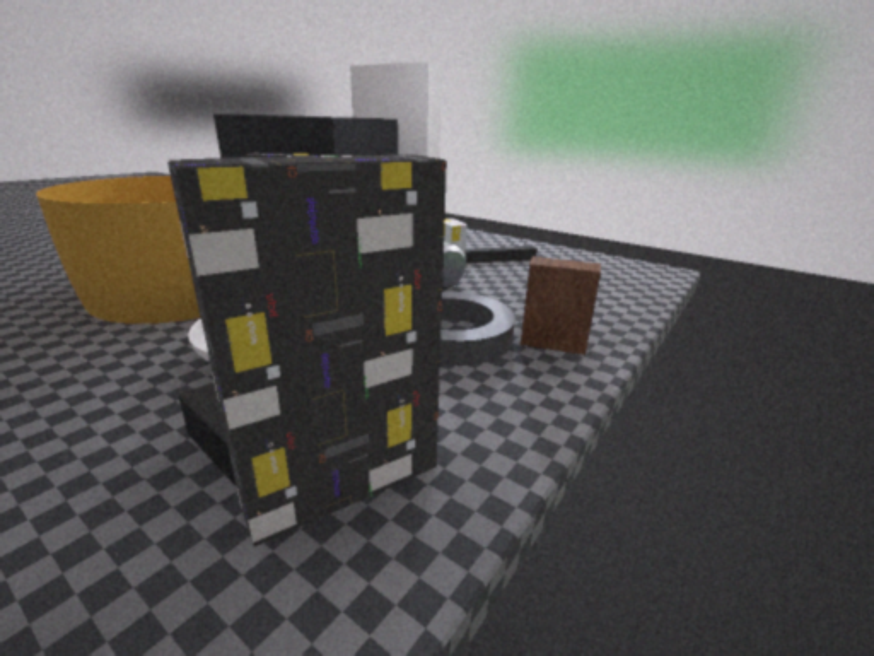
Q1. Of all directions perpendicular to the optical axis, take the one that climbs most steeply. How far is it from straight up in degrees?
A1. 25

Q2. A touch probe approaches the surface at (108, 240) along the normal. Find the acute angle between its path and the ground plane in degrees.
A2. 1

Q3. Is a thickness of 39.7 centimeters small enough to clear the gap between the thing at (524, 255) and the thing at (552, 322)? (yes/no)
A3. No.

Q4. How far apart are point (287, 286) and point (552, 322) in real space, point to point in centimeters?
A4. 27.3

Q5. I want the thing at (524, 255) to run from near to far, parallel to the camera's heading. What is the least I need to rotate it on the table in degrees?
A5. 74

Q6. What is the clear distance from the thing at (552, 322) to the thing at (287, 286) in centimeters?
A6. 16.7

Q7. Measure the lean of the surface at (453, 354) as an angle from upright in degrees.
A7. 0

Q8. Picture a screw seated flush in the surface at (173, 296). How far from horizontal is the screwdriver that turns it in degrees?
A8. 7

